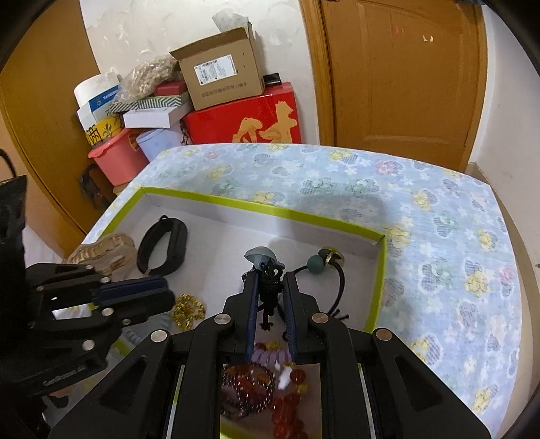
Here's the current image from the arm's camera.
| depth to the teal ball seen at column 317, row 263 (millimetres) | 143 |
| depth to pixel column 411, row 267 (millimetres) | 135 |
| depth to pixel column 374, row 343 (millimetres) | 61 |
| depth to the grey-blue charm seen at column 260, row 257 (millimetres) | 123 |
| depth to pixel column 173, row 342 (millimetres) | 67 |
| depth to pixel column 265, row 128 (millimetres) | 669 |
